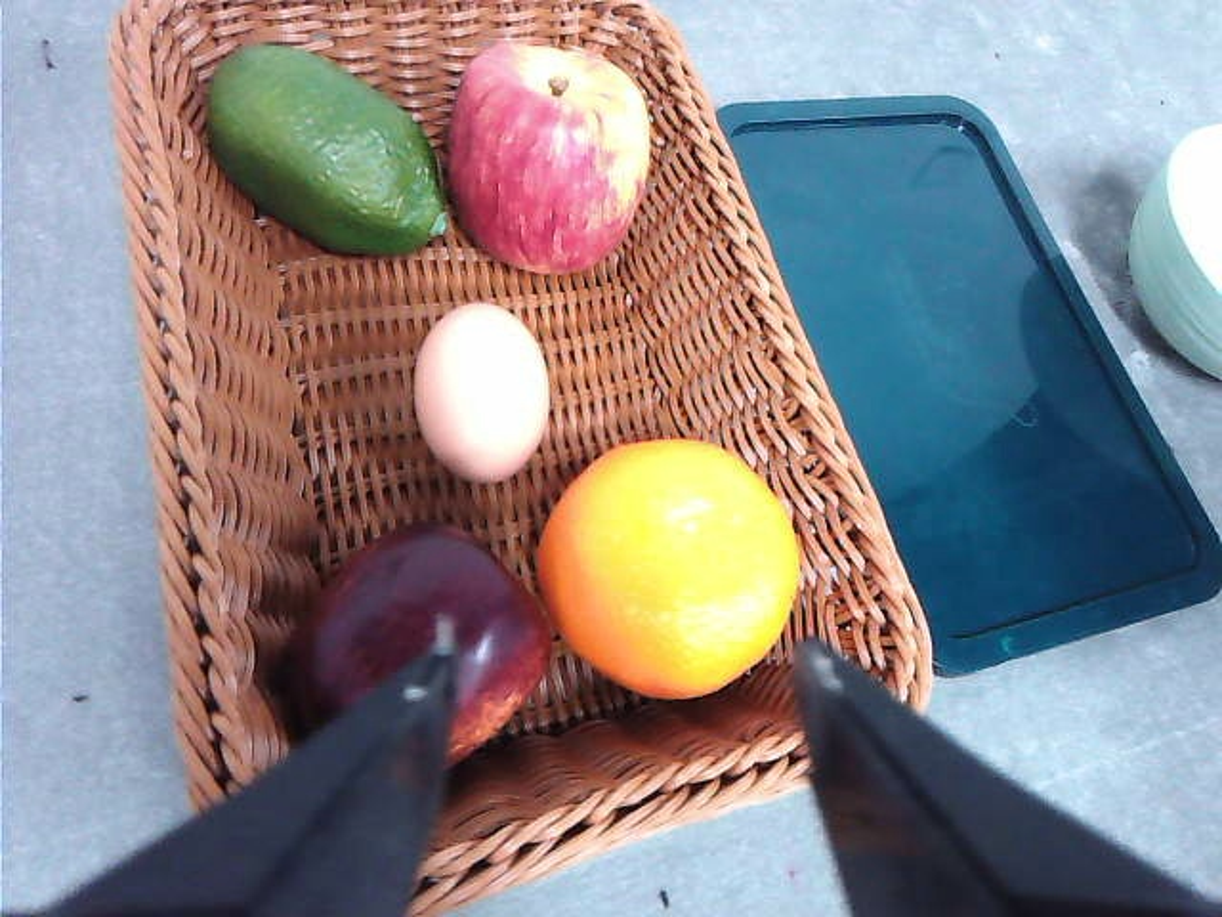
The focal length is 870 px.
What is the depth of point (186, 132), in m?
0.285
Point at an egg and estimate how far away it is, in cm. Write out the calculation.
Location: (482, 396)
Opposite edges: (481, 302), (481, 482)
Span in pixels = 482 − 302 = 180 px
Physical span ≈ 5.9 cm
Depth = focal length × physical span / span in pixels = 870 × 5.9 / 180 = 28.5 cm
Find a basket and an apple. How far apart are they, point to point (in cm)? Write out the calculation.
Basket: at (277, 342), depth ≈ 29.4 cm
Apple: at (548, 123), depth ≈ 27.8 cm
Difference across the image ≈ 11.5 cm
Depth difference = 29.4 − 27.8 = 1.6 cm
Straight-line distance = √(difference across the image² + depth difference²) = √(11.5² + 1.6²) = 11.6 cm
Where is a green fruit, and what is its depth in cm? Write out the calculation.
Location: (329, 157)
Opposite edges: (284, 221), (370, 88)
Span in pixels = √((370 − 284)² + (221 − 88)²) = 158 px
Physical span ≈ 5.4 cm
Depth = focal length × physical span / span in pixels = 870 × 5.4 / 158 = 29.7 cm
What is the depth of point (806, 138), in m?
0.421
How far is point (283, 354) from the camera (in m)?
0.295
